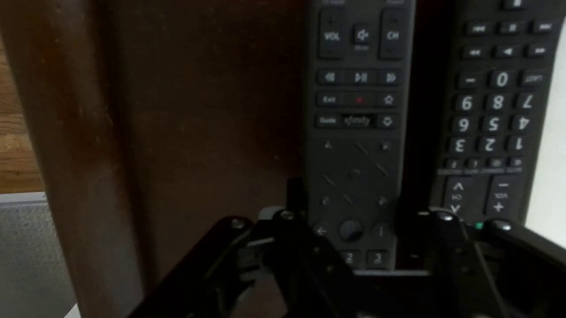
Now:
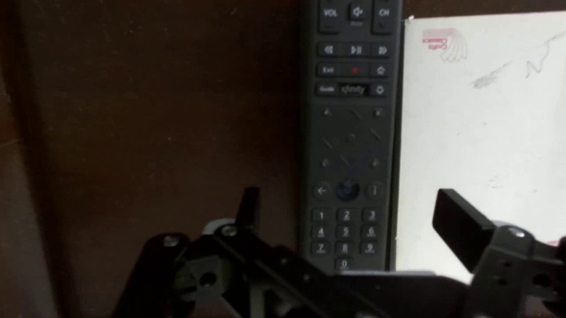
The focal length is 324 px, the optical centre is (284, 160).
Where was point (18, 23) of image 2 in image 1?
[117, 36]
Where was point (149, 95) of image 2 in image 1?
[257, 111]
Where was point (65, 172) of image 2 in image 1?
[163, 195]
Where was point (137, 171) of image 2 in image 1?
[240, 193]
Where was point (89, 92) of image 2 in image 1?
[191, 110]
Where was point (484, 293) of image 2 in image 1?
on the gripper
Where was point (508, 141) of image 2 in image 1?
out of view
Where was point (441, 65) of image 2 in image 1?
out of view
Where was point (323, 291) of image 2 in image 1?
on the gripper
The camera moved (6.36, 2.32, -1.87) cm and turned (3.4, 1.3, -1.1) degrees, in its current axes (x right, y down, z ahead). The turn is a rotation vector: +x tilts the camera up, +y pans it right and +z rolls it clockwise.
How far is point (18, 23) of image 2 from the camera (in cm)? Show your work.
In image 1: (117, 36)
Lens distortion: small
Corrected for the turn = (117, 36) rotated by (-3.4, -1.3, 1.1) degrees = (113, 53)
Parallax in x = 113 - 18 = 95 px
Pixels from centre = 113 - 284 = -171 px
Depth = (focal length × move right - pixels from centre × move ahead) / parallax = (324 × 6.36 - (-171) × (-1.87)) / 95 = (2060.64 - 319.77) / 95 = 1740.87 / 95 = 18.3 cm
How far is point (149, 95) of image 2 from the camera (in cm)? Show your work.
In image 1: (257, 111)
Lens distortion: small
Corrected for the turn = (257, 111) rotated by (-3.4, -1.3, 1.1) degrees = (251, 130)
Parallax in x = 251 - 149 = 102 px
Pixels from centre = 251 - 284 = -33 px
Depth = (focal length × move right - pixels from centre × move ahead) / parallax = (324 × 6.36 - (-33) × (-1.87)) / 102 = (2060.64 - 61.71) / 102 = 1998.93 / 102 = 19.6 cm
